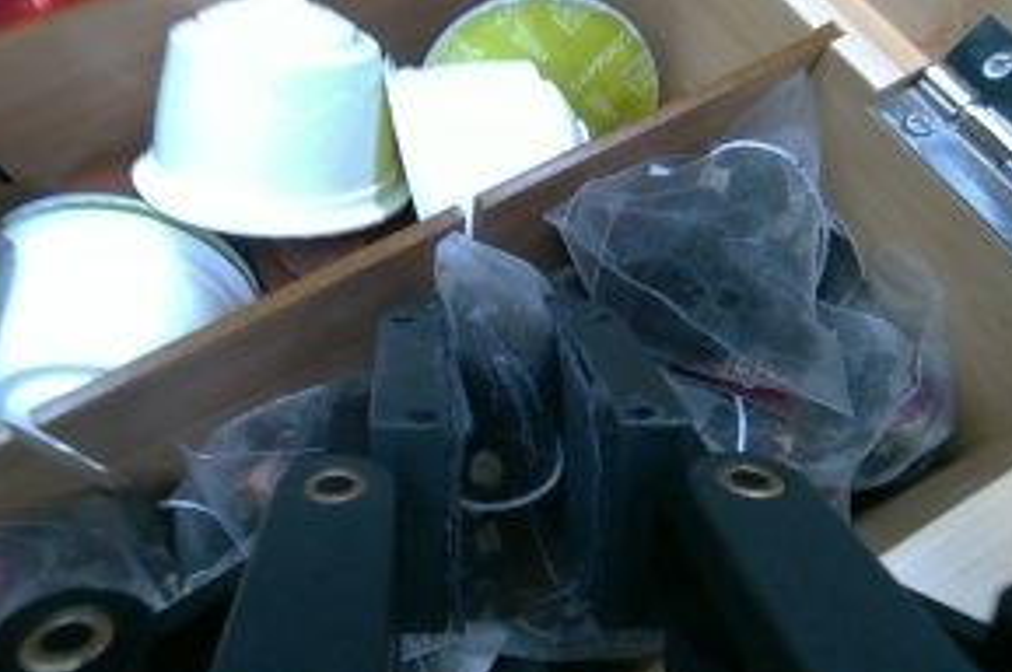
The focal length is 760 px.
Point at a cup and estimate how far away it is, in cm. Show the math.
Pixel: (267, 162)
Opposite edges: (154, 138), (382, 96)
Apparent size = √((382 - 154)² + (138 - 96)²) = 232 px
Actual size ≈ 4.1 cm
Depth = focal length × actual size / apparent size = 760 × 4.1 / 232 = 13.4 cm
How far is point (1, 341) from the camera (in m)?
0.123
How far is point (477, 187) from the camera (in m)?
0.126
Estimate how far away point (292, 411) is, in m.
0.107
